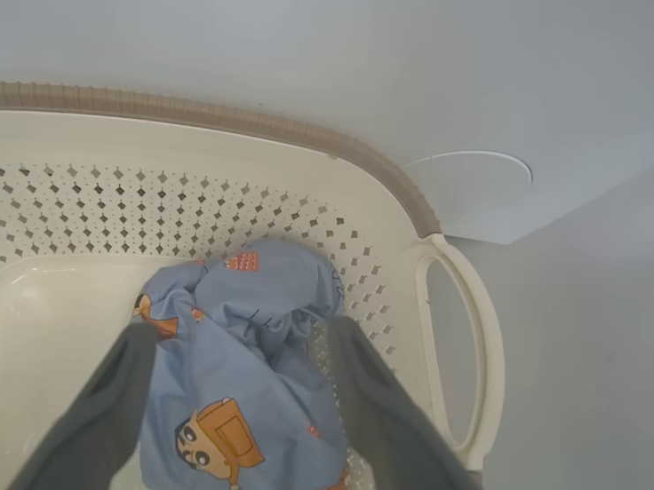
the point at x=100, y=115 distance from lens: 0.20 m
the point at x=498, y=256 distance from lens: 0.43 m
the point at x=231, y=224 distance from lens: 0.29 m
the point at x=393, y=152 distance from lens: 0.28 m
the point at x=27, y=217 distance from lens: 0.24 m
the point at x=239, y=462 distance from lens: 0.22 m
